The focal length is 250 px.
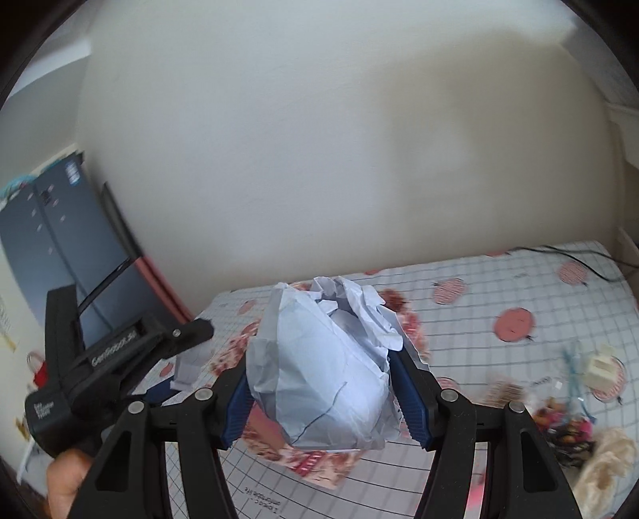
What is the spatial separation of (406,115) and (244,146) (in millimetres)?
432

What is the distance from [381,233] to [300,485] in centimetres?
53.8

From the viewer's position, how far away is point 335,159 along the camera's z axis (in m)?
0.507

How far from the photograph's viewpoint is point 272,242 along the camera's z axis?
767 mm

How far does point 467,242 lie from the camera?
47.9cm

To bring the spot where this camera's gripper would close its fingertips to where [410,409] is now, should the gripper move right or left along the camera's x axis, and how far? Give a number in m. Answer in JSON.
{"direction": "right", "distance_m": 0.031}

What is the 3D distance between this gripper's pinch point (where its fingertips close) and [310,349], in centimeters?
4.6

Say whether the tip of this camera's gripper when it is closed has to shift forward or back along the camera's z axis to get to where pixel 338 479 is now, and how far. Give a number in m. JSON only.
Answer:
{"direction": "forward", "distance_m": 0.090}

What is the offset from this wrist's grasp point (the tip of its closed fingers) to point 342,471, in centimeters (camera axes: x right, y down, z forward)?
(2.0, 18.2, 9.2)

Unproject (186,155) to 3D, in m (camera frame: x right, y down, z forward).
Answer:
(-0.489, -0.449, 0.691)

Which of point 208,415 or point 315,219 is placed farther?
point 315,219

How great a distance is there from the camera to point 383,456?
0.773ft

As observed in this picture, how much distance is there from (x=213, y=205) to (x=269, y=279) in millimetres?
346

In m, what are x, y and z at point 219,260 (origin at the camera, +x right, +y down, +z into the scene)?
(-0.442, -0.093, 0.977)

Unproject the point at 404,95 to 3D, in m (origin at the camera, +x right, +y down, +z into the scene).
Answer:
(0.155, -0.358, 0.351)

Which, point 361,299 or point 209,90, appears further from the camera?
point 209,90

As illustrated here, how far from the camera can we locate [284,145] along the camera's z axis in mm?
534

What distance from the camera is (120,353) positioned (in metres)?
0.096

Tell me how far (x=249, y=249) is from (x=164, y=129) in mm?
605

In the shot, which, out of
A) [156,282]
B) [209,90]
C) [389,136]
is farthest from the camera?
[156,282]

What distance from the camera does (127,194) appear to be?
1.072 m

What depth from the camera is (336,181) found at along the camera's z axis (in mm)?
542

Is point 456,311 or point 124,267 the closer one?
point 456,311

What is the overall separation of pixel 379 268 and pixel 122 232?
1.770m

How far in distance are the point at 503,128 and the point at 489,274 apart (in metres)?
0.289

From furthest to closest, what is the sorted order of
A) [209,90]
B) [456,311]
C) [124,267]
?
1. [124,267]
2. [209,90]
3. [456,311]

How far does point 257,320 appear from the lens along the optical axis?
65.1 cm
